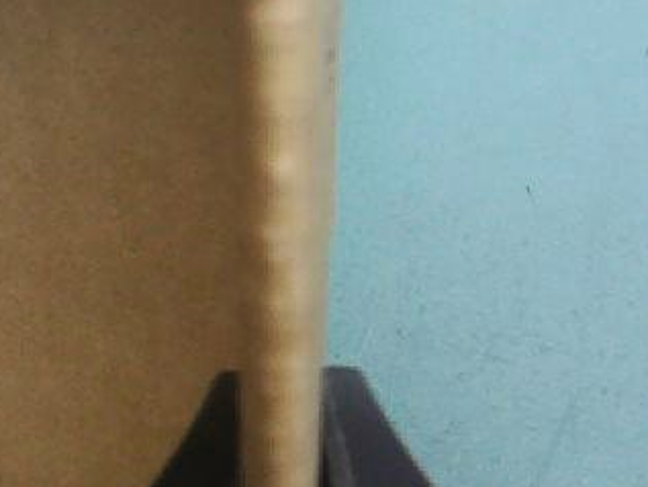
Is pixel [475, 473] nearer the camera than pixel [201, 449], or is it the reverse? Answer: pixel [201, 449]
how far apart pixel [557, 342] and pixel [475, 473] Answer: 0.062 meters
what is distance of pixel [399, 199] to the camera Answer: 0.441 meters
